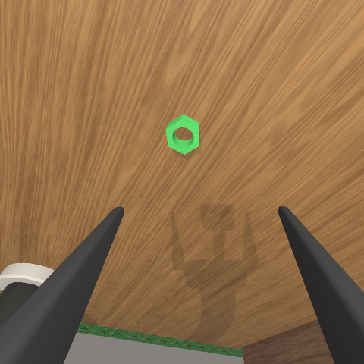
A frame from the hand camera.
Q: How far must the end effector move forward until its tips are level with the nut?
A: approximately 79 millimeters
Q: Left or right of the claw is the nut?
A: left
